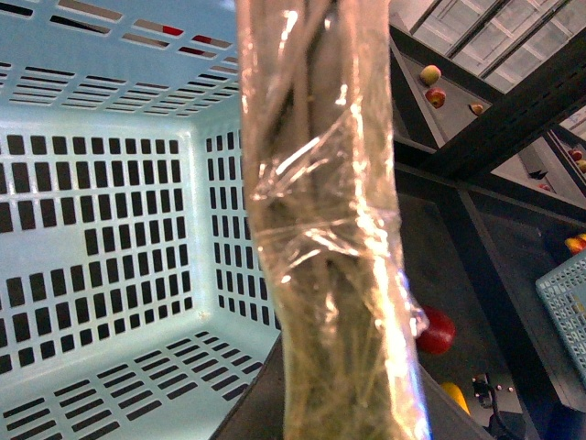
the red apple seen at (437,330) observed depth (m): 0.638
the point at (101,247) observed depth (m): 0.286
depth of the point at (125,178) (m): 0.297
the point at (438,148) or the point at (169,91) farther away: point at (438,148)
